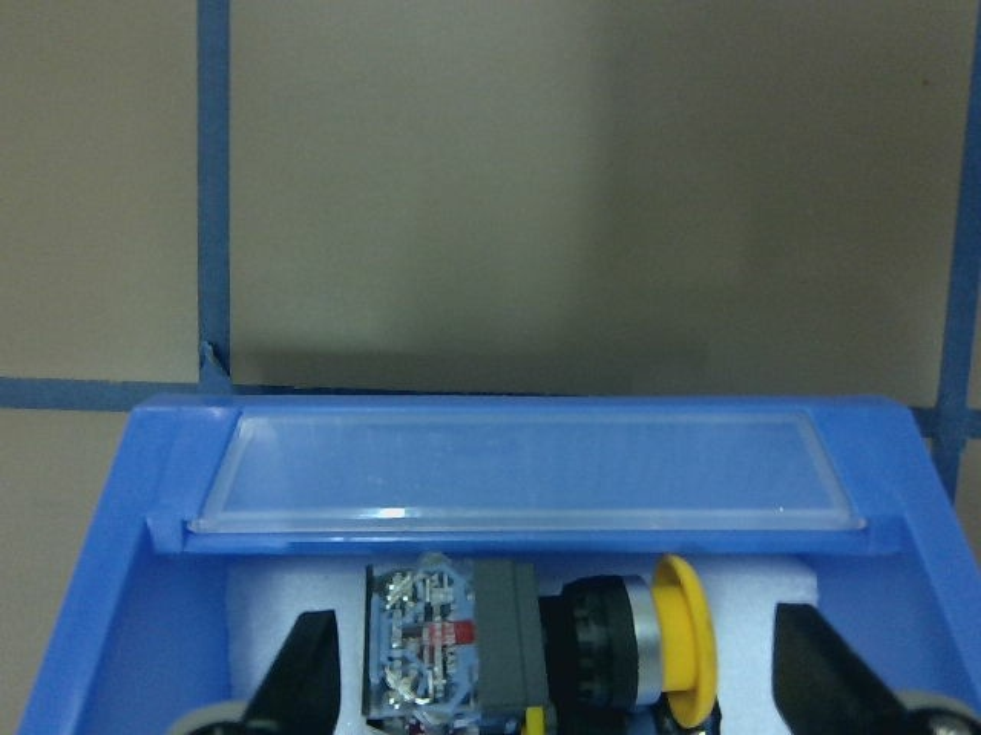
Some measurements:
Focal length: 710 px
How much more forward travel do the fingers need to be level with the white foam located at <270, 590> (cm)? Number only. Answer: 4.3
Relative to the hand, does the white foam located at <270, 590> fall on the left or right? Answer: left
